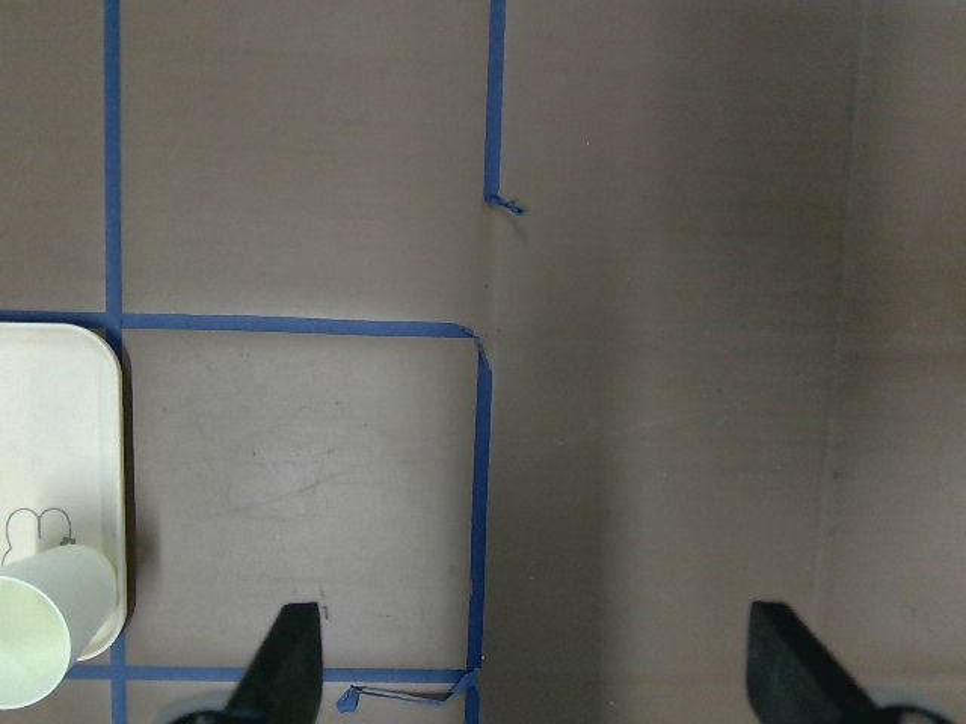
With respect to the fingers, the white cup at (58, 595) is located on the left.
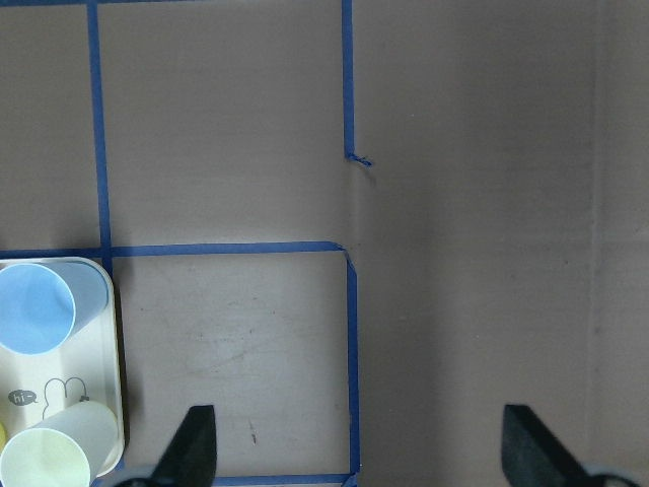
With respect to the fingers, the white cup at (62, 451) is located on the left.
